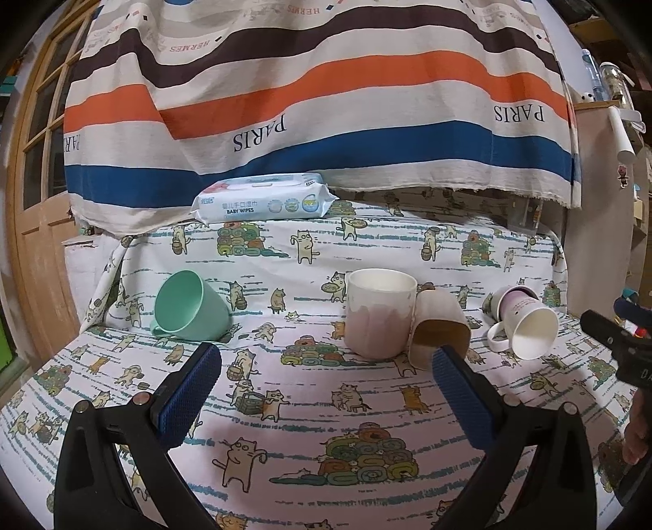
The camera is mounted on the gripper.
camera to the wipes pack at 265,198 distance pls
332 mm
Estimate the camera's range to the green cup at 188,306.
325 mm
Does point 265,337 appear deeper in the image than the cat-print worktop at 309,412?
yes
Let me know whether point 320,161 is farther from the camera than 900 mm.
no
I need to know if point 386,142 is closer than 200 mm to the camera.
no
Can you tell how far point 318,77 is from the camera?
329 mm
